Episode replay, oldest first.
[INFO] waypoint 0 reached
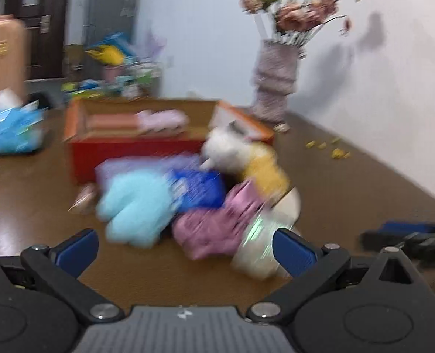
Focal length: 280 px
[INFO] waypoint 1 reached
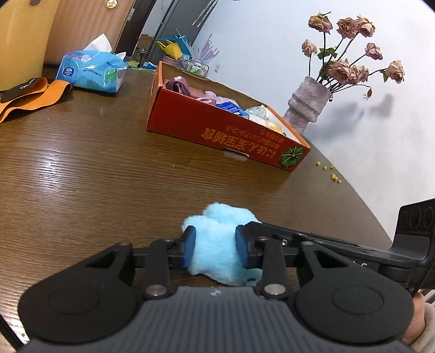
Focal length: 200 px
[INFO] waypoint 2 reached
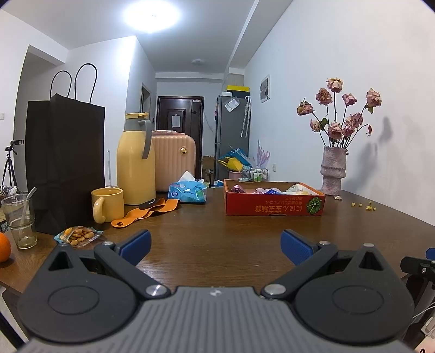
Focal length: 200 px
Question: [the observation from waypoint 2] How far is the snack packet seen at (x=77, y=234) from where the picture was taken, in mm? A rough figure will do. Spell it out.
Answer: three hundred fifty-eight millimetres

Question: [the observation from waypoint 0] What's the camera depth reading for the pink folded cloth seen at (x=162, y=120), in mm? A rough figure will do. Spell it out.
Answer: five hundred forty-one millimetres

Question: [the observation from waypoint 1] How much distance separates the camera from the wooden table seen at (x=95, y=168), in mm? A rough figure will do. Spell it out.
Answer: one hundred eighty-six millimetres

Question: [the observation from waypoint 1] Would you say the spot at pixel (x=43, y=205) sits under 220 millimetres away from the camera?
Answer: yep

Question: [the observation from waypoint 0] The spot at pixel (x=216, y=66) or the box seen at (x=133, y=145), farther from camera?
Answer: the spot at pixel (x=216, y=66)

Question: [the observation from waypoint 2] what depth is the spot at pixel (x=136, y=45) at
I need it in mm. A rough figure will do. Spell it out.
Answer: two thousand six hundred twenty-seven millimetres

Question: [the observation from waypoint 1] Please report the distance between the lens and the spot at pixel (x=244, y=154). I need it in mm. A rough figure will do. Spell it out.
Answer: three hundred sixty-four millimetres

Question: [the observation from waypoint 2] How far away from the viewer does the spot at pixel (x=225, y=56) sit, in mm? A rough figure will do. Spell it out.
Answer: three thousand four hundred sixty-three millimetres

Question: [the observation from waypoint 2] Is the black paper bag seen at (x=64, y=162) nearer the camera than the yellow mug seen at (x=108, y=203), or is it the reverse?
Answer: the black paper bag

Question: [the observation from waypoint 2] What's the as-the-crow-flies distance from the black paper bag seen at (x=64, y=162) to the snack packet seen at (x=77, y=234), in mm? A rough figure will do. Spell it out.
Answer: one hundred sixty-four millimetres

